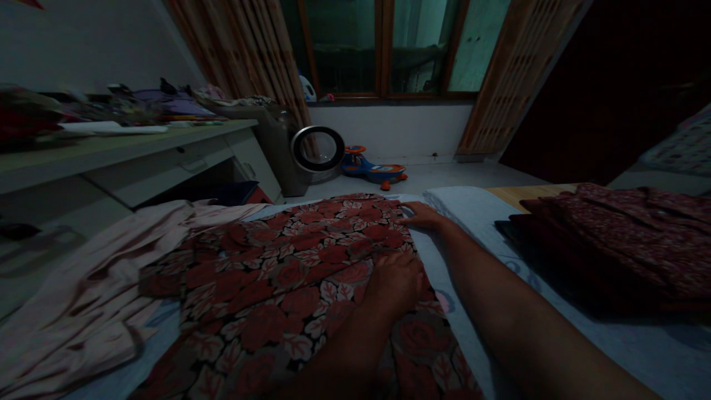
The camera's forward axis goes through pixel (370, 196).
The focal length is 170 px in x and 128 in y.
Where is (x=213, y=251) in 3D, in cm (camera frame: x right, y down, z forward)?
(-33.5, 15.5, 36.8)

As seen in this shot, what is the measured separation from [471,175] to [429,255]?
1935 millimetres

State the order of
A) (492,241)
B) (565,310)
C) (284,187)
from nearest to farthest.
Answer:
(565,310) < (492,241) < (284,187)

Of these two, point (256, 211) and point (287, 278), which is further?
point (256, 211)

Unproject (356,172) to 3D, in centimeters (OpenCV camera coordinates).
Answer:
(-14.9, -36.3, 190.2)

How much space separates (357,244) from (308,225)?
0.162 metres

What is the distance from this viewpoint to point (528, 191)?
0.582 meters

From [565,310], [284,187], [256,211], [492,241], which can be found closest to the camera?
[565,310]

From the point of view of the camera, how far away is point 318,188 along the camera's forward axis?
5.892 feet

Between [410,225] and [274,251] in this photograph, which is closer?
[274,251]

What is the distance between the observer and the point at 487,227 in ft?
1.379

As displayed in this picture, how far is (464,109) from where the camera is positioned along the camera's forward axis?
6.121ft

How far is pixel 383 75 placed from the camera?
1.627 metres

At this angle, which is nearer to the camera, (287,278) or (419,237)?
(287,278)

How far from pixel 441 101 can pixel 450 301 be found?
2281mm

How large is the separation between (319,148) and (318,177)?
1.435ft

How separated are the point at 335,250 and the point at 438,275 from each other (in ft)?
0.709

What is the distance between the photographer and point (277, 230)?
437 millimetres

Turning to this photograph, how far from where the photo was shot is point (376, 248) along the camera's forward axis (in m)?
0.368

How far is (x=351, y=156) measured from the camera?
6.371 feet

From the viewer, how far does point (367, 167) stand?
1756 millimetres

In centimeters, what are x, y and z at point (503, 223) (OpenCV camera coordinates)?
(30.8, 8.0, 39.8)

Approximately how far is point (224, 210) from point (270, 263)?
0.308 meters
